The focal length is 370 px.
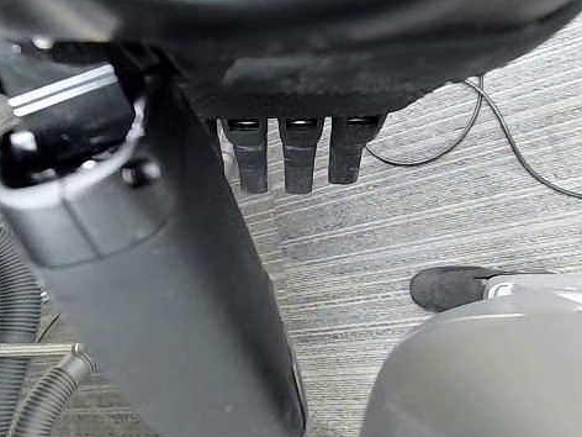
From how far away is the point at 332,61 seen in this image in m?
0.05

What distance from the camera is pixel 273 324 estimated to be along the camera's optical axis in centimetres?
7.4

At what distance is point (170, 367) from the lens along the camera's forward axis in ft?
0.20

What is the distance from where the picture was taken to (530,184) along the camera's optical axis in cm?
54.1

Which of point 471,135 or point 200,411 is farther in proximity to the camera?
point 471,135

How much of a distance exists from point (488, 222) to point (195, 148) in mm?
581

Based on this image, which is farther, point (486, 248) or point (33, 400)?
point (486, 248)

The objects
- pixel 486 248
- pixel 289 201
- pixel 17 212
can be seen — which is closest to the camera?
pixel 17 212

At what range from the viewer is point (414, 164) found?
1.977ft

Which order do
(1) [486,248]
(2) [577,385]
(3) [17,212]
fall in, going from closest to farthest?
(3) [17,212] → (2) [577,385] → (1) [486,248]

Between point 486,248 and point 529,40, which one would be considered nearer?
point 529,40

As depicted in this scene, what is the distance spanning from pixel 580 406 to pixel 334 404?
0.53 m

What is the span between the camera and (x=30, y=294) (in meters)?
0.42

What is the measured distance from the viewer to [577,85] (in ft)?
1.75

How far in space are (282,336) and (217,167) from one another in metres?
0.04

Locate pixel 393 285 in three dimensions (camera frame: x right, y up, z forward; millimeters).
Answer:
(160, -107, 596)

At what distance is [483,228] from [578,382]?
1.463ft

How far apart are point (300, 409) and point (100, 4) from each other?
0.283 feet

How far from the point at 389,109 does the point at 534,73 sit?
0.59 m

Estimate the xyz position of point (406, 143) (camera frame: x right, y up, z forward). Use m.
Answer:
(0.184, 0.119, 0.612)

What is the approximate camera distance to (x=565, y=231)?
0.52 m

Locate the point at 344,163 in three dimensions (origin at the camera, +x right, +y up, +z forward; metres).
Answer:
(0.021, 0.022, 0.154)

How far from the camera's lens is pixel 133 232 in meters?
0.05
